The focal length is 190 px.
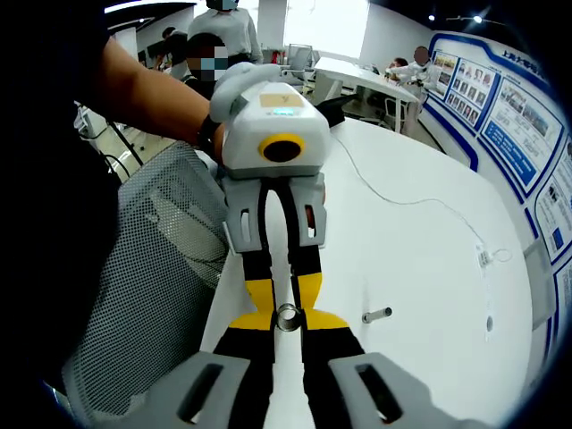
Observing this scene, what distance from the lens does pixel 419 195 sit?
0.390m

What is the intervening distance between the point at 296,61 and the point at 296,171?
2713 mm

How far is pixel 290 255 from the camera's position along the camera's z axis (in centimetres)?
15.6

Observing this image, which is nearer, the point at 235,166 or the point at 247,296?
the point at 235,166

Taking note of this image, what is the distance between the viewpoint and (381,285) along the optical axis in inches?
10.16

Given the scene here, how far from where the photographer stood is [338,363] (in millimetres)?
50

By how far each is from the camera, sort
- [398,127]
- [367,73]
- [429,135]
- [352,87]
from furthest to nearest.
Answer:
[352,87]
[429,135]
[367,73]
[398,127]

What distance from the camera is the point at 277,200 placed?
0.339 metres

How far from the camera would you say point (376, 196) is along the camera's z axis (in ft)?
1.209

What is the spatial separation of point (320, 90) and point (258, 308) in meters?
2.596

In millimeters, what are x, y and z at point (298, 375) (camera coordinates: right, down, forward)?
(12, 196, 179)

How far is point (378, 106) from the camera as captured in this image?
1.913 metres

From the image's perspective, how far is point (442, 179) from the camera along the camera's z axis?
456 millimetres

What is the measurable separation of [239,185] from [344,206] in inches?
9.68

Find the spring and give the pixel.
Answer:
(288, 316)

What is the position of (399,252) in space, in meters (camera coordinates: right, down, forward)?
(0.198, 0.056, 0.293)

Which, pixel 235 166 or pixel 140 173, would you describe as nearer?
pixel 235 166

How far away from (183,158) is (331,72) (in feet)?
6.411
